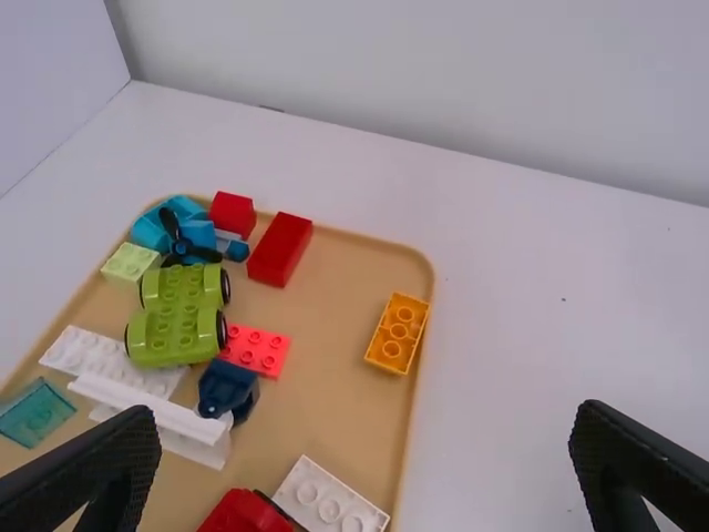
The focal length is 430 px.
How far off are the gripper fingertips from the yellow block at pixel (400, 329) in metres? 0.230
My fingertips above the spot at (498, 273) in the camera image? no
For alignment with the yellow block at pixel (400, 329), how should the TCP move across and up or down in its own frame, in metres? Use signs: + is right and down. [0.027, 0.109]
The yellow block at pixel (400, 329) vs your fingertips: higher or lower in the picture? higher
